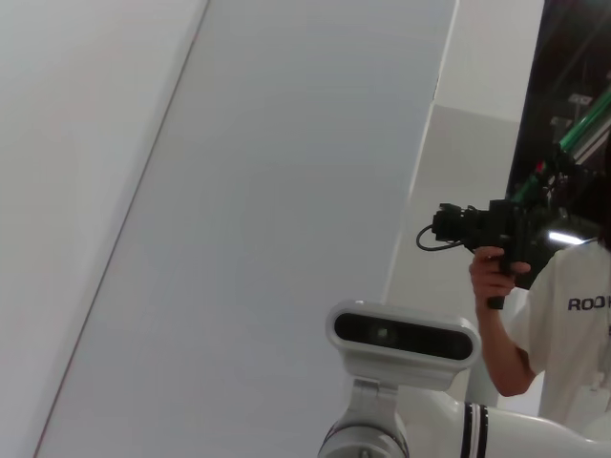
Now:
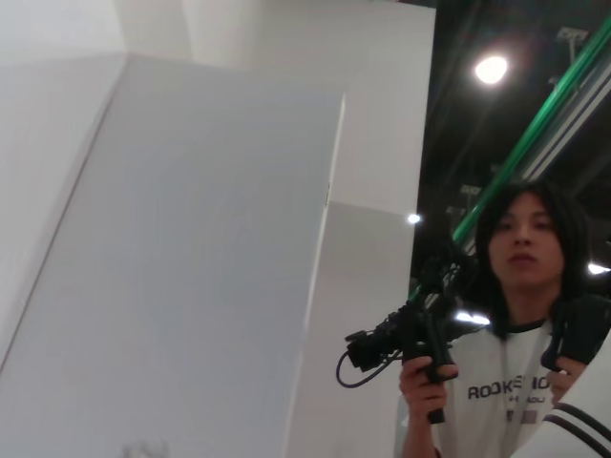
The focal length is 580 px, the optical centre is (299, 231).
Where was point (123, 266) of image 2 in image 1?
[230, 157]
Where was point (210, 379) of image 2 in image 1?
[312, 269]
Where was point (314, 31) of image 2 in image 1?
out of view
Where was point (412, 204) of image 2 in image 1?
[519, 111]
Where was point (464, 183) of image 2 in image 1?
[574, 92]
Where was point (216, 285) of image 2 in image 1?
[319, 180]
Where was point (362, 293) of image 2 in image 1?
[456, 202]
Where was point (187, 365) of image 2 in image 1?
[290, 255]
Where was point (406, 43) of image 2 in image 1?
out of view
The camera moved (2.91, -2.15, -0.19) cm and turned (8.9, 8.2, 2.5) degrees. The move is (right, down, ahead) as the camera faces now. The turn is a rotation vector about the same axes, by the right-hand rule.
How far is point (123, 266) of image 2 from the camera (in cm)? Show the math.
Same point in image 1: (230, 157)
Lens distortion: small
Corrected for the turn = (230, 157) rotated by (-8.9, -8.2, -2.5) degrees = (143, 252)
Disparity in x = 143 - 123 = 20 px
Pixels from centre = 143 - 299 = -156 px
Depth = (focal length × move right - pixels from centre × move ahead) / disparity = (580 × 2.91 - (-156) × (-0.19)) / 20 = (1687.8 - 29.64) / 20 = 1658.16 / 20 = 82.9 cm
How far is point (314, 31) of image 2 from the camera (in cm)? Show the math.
Same point in image 1: out of view, so can't triangulate
Depth by eye ≈ 253.3 cm
